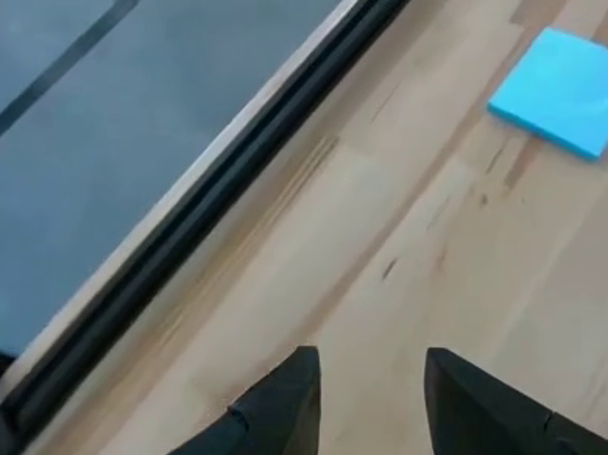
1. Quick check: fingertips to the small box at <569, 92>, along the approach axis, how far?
Roughly 25.5 centimeters.
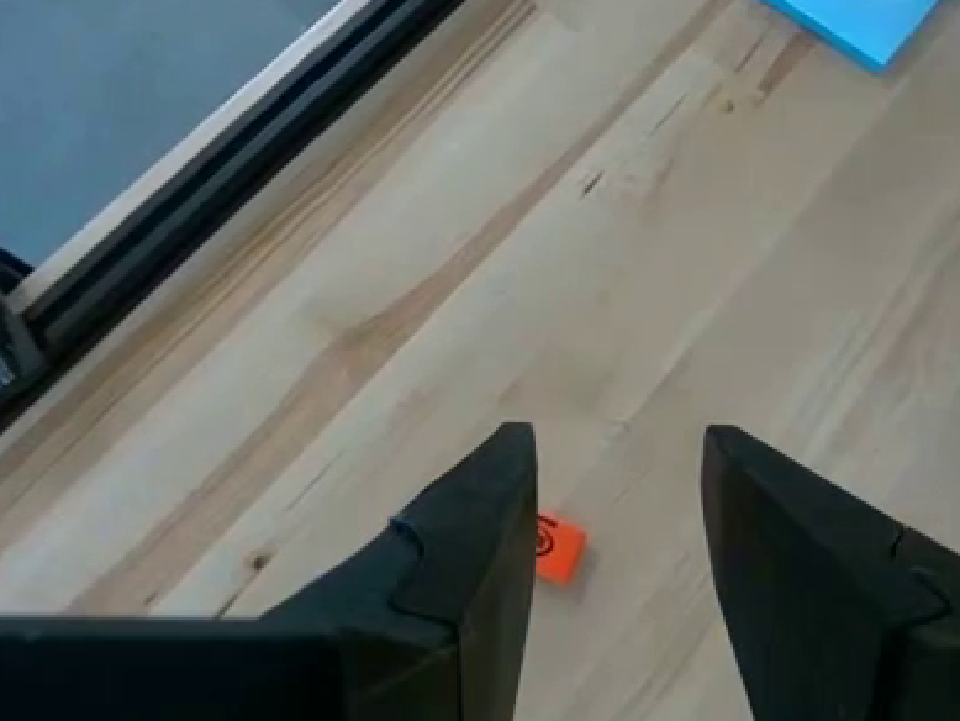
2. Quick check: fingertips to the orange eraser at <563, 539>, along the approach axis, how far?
Roughly 15.5 centimeters.
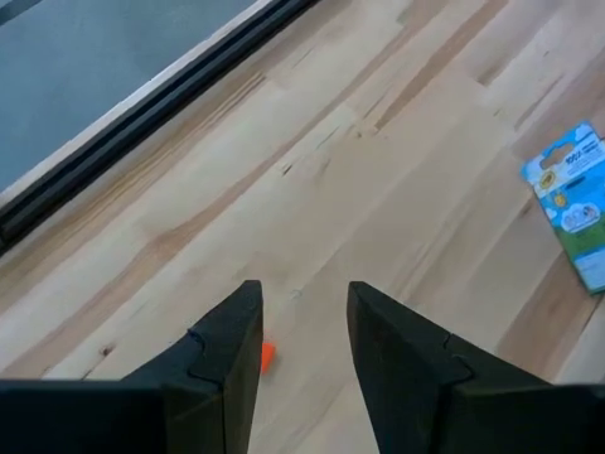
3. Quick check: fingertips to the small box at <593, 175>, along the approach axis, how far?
Roughly 20.1 centimeters.
